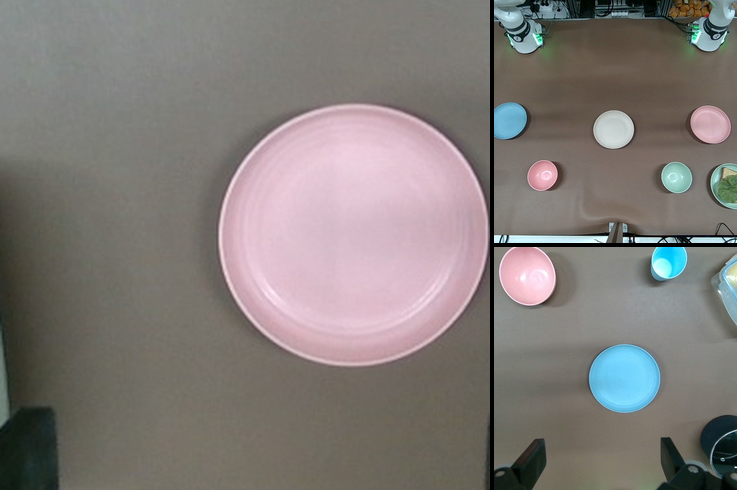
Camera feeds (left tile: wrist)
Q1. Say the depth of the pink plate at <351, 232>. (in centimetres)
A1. 55.6 centimetres

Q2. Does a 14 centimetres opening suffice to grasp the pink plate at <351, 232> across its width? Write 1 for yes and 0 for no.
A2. 0

